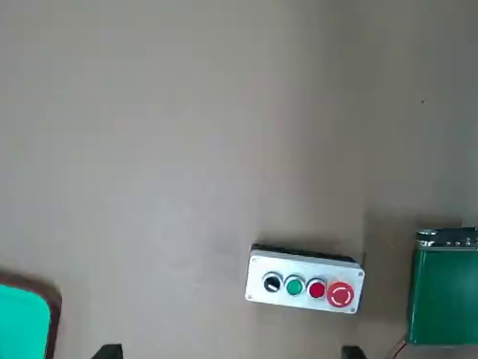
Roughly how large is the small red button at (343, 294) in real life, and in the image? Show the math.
Actual size ≈ 3.9 cm
Opposite edges: (327, 294), (354, 294)
Size in pixels = 354 - 327 = 27 px
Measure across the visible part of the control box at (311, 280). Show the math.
Actual size ≈ 17.0 cm
Opposite edges: (248, 272), (361, 287)
Size in pixels = sqrt((361 - 248)^2 + (287 - 272)^2) = 114 px
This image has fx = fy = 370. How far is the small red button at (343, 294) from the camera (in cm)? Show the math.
Distance = focal length * actual size / size in pixels = 370 * 3.9 / 27 = 53.4 cm
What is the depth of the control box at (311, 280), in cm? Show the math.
Distance = focal length * actual size / size in pixels = 370 * 17.0 / 114 = 55.2 cm
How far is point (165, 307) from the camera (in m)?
0.63
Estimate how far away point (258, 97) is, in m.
0.55
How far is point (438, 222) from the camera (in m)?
0.59
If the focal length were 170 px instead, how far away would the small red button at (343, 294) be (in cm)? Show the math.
Distance = focal length * actual size / size in pixels = 170 * 3.9 / 27 = 24.6 cm
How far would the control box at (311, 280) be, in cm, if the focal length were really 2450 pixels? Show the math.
Distance = focal length * actual size / size in pixels = 2450 * 17.0 / 114 = 365.4 cm
